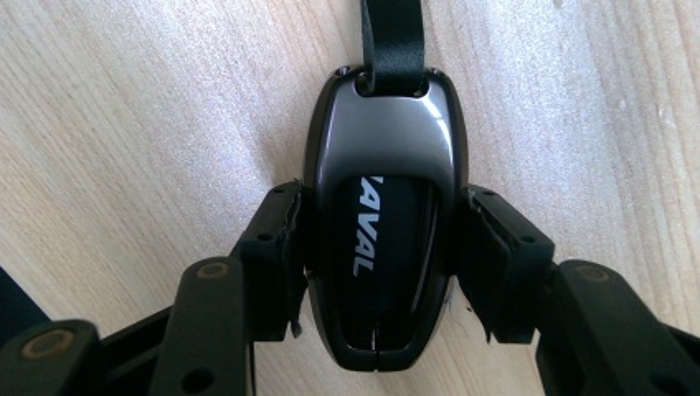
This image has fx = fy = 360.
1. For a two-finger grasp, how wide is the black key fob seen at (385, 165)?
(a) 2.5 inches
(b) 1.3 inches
(b) 1.3 inches
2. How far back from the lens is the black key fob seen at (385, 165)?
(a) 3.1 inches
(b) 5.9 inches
(a) 3.1 inches
